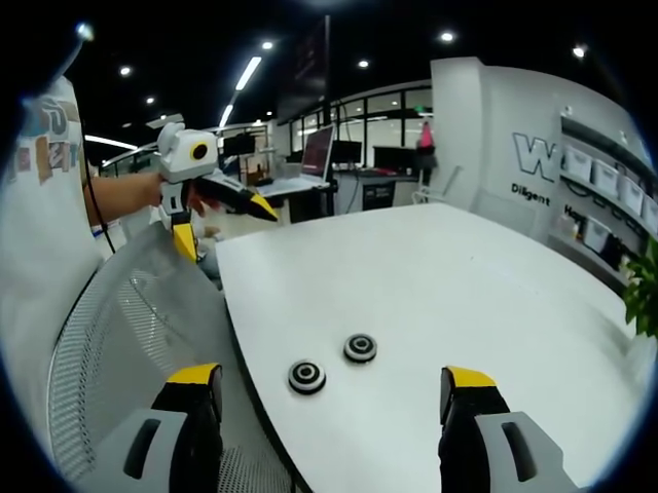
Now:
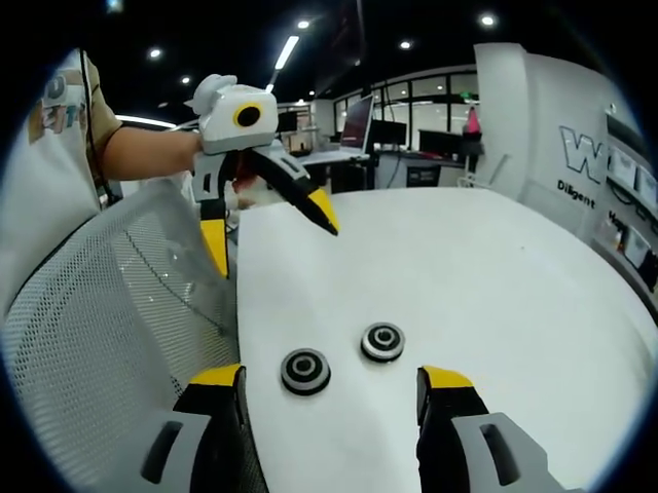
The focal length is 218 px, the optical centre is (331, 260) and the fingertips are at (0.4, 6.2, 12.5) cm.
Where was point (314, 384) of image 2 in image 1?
[315, 385]
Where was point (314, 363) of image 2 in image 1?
[313, 369]
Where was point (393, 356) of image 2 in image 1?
[369, 357]
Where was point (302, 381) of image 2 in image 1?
[306, 383]
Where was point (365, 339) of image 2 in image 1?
[347, 347]
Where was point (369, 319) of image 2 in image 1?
[346, 330]
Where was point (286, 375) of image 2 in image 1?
[293, 379]
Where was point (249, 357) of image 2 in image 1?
[255, 367]
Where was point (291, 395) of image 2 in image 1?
[297, 395]
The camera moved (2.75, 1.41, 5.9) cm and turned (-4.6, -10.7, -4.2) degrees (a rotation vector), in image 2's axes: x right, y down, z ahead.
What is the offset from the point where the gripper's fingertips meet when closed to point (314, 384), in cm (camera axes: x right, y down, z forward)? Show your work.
Same point in image 1: (315, 385)
Lens distortion: significant, but it mostly cancels in the depth
With the camera's turn undone = (315, 385) rotated by (4.6, 10.7, 4.2) degrees = (347, 363)
Parallax in x = 347 − 314 = 33 px
Pixels from centre = 347 − 331 = 16 px
Depth = (focal length × move right − pixels from centre × move ahead) ÷ parallax = (218 × 2.75 − 16 × 5.9) ÷ 33 = (599.5 − 94.4) ÷ 33 = 505.1 ÷ 33 = 15.3 cm
Right of the camera ≈ -1.3 cm
Down from the camera ≈ 9.8 cm
Offset = (right, down, depth) − fingertips = (-1.3, 9.8, 15.3) − (0.4, 6.2, 12.5) = (-1.7, 3.6, 2.8) cm
Would closing now pinch that exact spot? no
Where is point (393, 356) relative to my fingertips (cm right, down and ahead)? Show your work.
Same point in image 1: (369, 357)
Lens distortion: too large to triangulate
Estimated depth ≈ 17.9 cm
Right of the camera ≈ 5.6 cm
Down from the camera ≈ 8.7 cm
Offset = (right, down, depth) − fingertips = (5.6, 8.7, 17.9) − (0.4, 6.2, 12.5) = (5.2, 2.5, 5.4) cm
Would closing now pinch that exact spot? no
